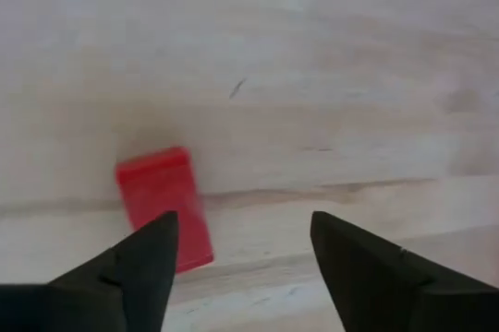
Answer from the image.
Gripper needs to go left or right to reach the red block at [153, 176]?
Left
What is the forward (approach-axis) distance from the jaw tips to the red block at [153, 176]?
3 centimeters
